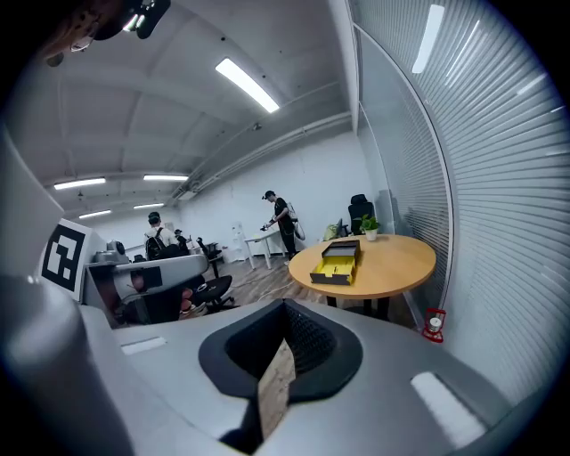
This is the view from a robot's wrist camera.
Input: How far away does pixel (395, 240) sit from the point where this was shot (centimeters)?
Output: 85.8 cm
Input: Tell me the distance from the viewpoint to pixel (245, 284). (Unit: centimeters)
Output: 236.1 cm
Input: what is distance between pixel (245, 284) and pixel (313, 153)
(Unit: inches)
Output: 125.1 in
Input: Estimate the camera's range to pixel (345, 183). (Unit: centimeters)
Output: 269.1 cm
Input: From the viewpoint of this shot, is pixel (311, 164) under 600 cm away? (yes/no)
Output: Yes
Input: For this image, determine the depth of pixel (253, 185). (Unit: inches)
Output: 146.0 in
